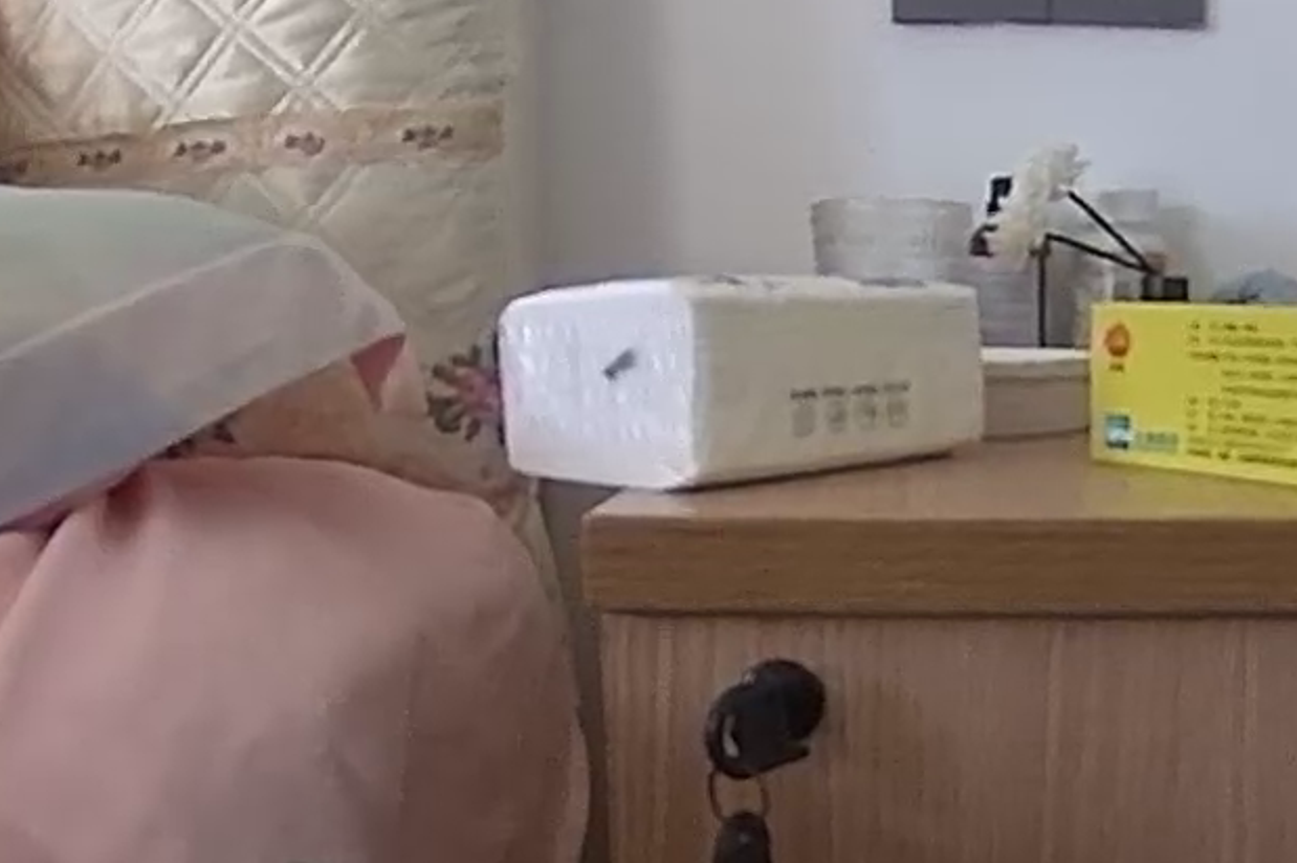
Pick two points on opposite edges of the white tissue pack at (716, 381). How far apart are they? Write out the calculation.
True size ≈ 15.6 cm
Edges: (501, 393), (982, 368)
Apparent size = √((982 - 501)² + (393 - 368)²) = 482 px
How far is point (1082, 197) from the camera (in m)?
0.737
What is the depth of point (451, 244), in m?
0.691
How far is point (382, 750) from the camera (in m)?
0.442
